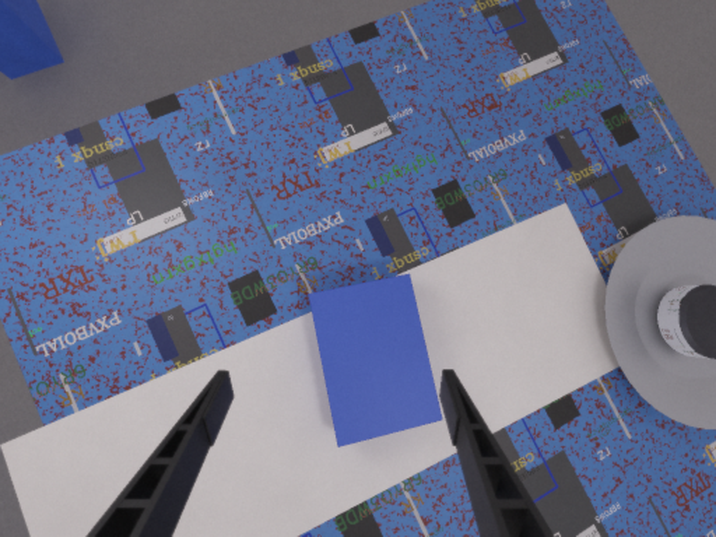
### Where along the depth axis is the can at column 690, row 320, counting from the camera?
Roughly 390 mm.

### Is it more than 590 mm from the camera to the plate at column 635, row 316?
no

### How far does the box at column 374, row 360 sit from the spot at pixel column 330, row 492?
Estimated: 153 mm.

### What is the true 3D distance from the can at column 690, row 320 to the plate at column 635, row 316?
Roughly 48 mm.

